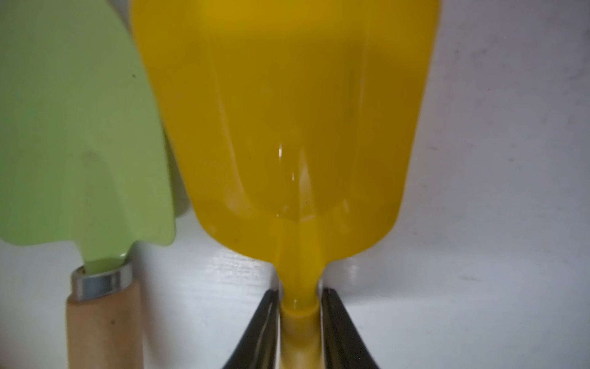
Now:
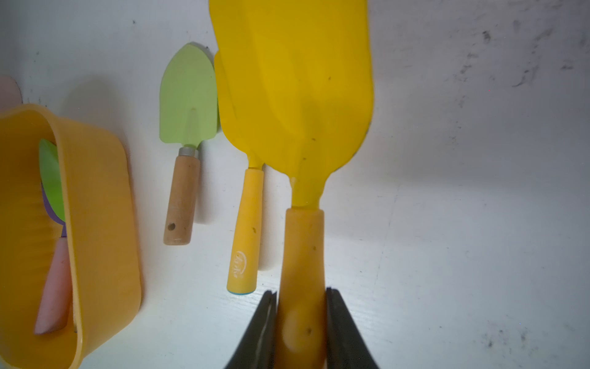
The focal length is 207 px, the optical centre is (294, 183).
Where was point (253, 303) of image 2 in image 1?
out of view
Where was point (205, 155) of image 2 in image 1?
[149, 264]
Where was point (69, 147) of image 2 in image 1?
out of view
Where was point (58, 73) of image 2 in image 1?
out of view
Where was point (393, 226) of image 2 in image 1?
out of view
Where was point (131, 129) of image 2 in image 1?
out of view
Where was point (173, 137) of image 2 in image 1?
[45, 230]
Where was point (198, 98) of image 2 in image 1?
[103, 134]
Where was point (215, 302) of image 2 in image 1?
out of view
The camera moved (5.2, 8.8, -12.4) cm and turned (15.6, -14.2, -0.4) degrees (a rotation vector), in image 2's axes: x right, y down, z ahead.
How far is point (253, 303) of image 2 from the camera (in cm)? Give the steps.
Match in image 1: out of view, so can't triangulate
Depth by eye ≈ 21.0 cm
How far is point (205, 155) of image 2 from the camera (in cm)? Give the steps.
Match in image 1: (149, 264)
Lens distortion: small
Corrected for the turn = (149, 264) rotated by (-15.6, 14.2, 0.4) degrees = (200, 320)
Disparity in y = 320 - 155 = 165 px
Pixels from centre = 320 - 183 = 137 px
Depth = (focal length × move down - pixels from centre × move ahead) / disparity = (207 × 8.8 - 137 × (-12.4)) / 165 = (1821.6 - (-1698.8)) / 165 = 3520.4 / 165 = 21.3 cm
